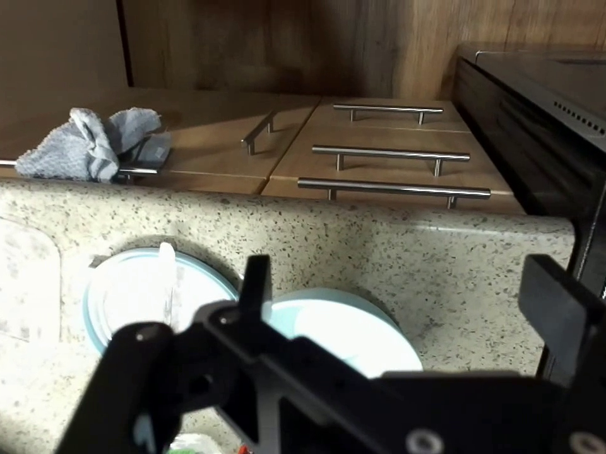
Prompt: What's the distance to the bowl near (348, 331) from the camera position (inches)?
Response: approximately 15.2in

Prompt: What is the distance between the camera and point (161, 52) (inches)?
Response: approximately 47.8in

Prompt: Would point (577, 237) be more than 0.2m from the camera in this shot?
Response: yes

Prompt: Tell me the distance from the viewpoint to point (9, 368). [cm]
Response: approximately 57.7cm

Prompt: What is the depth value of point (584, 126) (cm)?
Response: approximately 40.3cm

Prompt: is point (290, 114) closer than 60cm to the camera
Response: no

